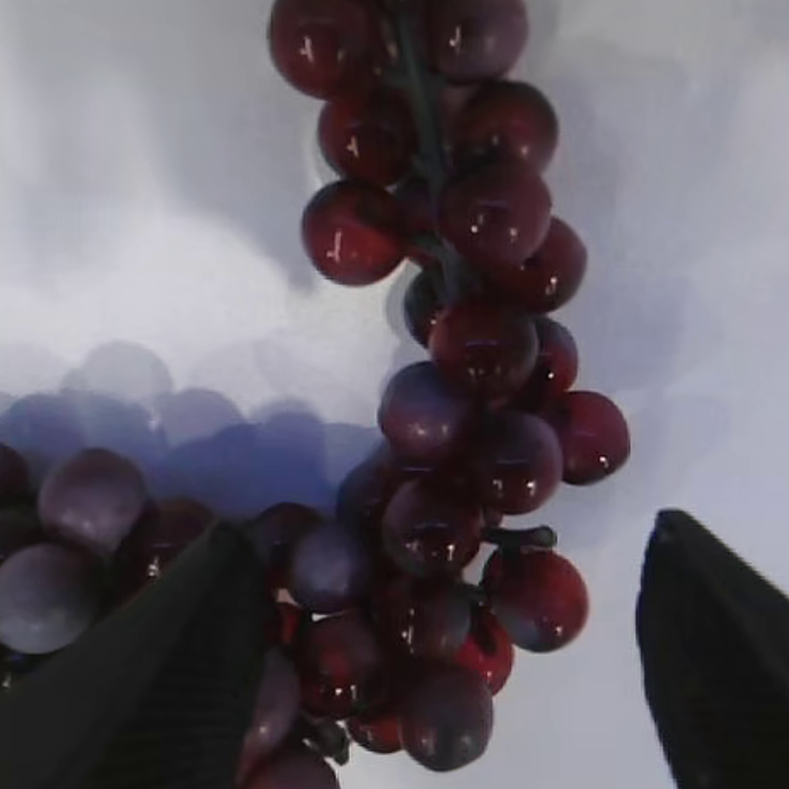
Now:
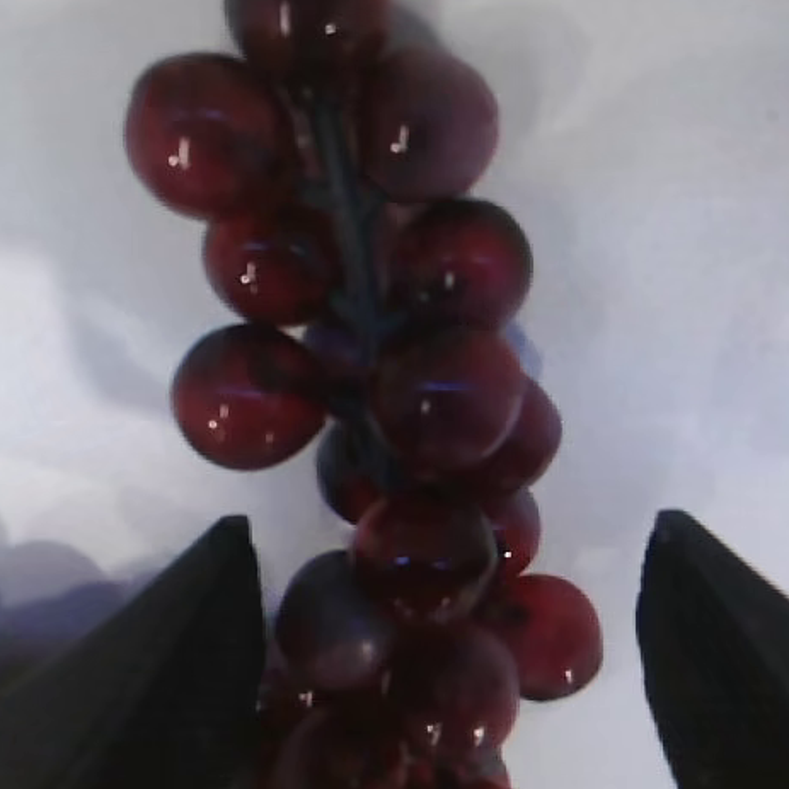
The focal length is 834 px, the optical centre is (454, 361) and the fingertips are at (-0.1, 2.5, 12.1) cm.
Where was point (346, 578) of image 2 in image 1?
[427, 372]
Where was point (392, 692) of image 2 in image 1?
[466, 462]
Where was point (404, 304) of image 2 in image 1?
[463, 159]
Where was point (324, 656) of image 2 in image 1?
[413, 430]
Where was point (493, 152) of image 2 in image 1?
[524, 42]
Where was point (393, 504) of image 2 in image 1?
[460, 306]
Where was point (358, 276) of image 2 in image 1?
[429, 139]
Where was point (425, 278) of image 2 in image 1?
[477, 139]
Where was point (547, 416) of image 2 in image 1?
[574, 244]
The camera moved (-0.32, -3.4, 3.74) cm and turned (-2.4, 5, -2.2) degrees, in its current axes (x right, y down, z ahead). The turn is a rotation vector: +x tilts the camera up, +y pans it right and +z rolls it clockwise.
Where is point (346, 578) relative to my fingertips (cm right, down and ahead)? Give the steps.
Same point in image 1: (427, 372)
Lens distortion: small
Corrected for the turn = (427, 372) rotated by (2.4, -5, 2.2) degrees = (354, 335)
Parallax in y = 335 - 578 = -243 px
Pixels from centre = 335 - 361 = -26 px
Depth = (focal length * move down - pixels from centre * move ahead) / parallax = (834 * (-3.4) - (-26) * 3.74) / (-243) = (-2835.6 - (-97.24)) / (-243) = -2738.36 / (-243) = 11.3 cm
Right of the camera = (x - centre x) * depth / focal length = (346 - 454) * 11.3 / 834 = -1.5 cm
Down from the camera = (y - centre y) * depth / focal length = (578 - 361) * 11.3 / 834 = 2.9 cm
Offset = (right, down, depth) - fingertips = (-1.5, 2.9, 11.3) - (-0.1, 2.5, 12.1) = (-1.4, 0.4, -0.8) cm
Between the fingers? yes
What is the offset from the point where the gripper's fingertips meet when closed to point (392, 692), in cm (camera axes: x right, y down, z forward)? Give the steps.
Same point in image 1: (466, 462)
Lens distortion: small
Corrected for the turn = (466, 462) rotated by (2.4, -5, 2.2) degrees = (390, 426)
Parallax in y = 426 - 692 = -266 px
Pixels from centre = 426 - 361 = 65 px
Depth = (focal length * move down - pixels from centre * move ahead) / parallax = (834 * (-3.4) - 65 * 3.74) / (-266) = (-2835.6 - 243.1) / (-266) = -3078.7 / (-266) = 11.6 cm
Right of the camera = (x - centre x) * depth / focal length = (392 - 454) * 11.6 / 834 = -0.9 cm
Down from the camera = (y - centre y) * depth / focal length = (692 - 361) * 11.6 / 834 = 4.6 cm
Offset = (right, down, depth) - fingertips = (-0.9, 4.6, 11.6) - (-0.1, 2.5, 12.1) = (-0.8, 2.1, -0.5) cm
Between the fingers? maybe
